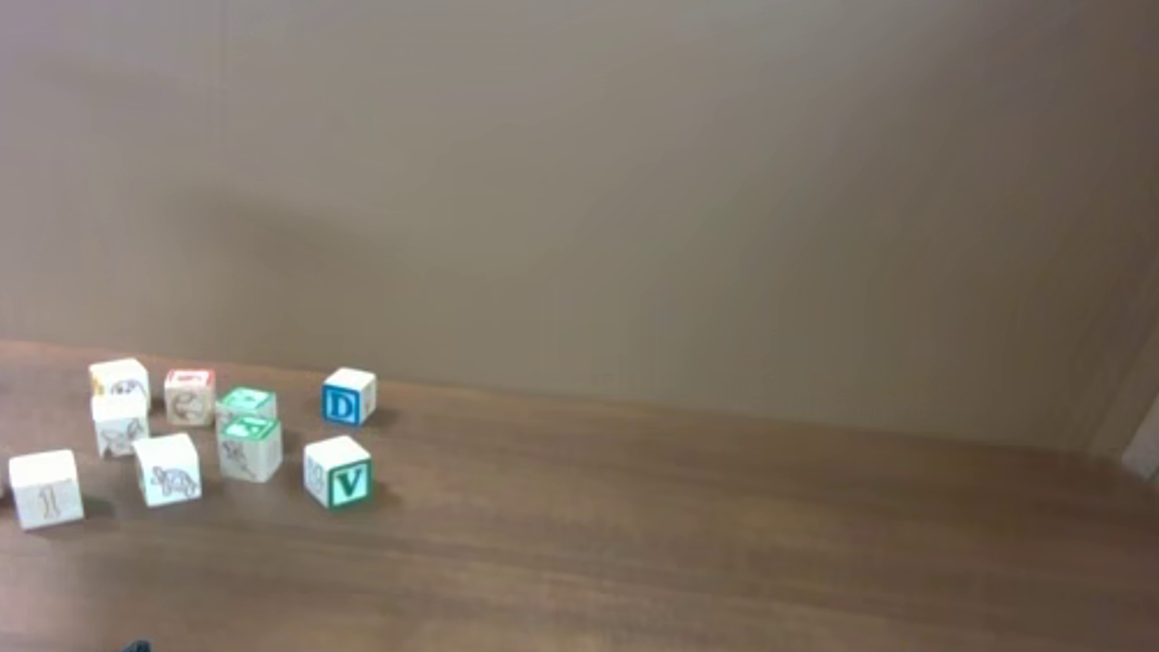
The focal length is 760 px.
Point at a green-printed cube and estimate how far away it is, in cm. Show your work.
Pixel: (253, 432)
Endpoints: (250, 416), (250, 479)
Apparent size = 479 − 416 = 63 px
Real size ≈ 3.8 cm
Distance from the camera = focal length × real size ÷ apparent size = 760 × 3.8 ÷ 63 = 45.8 cm
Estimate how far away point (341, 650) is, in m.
0.346
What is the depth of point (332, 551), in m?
0.411
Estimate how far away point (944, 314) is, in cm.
60.2
